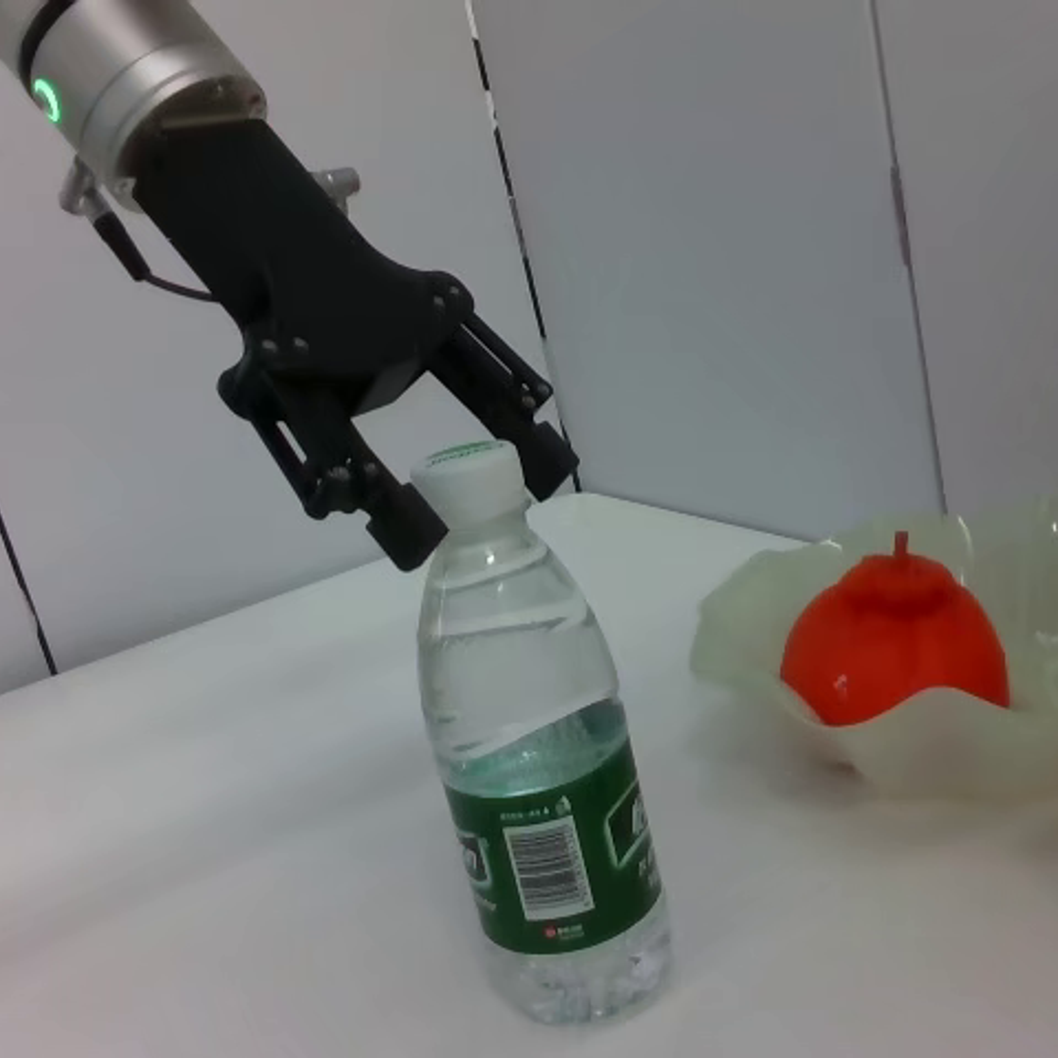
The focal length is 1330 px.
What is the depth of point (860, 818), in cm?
49.8
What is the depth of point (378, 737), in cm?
67.1
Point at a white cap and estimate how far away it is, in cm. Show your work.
Pixel: (466, 468)
Edges: (429, 501), (520, 466)
Size in pixels = √((520 - 429)² + (501 - 466)²) = 97 px
Real size ≈ 2.8 cm
Depth = focal length · real size / size in pixels = 1330 · 2.8 / 97 = 38.4 cm
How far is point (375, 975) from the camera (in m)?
0.469
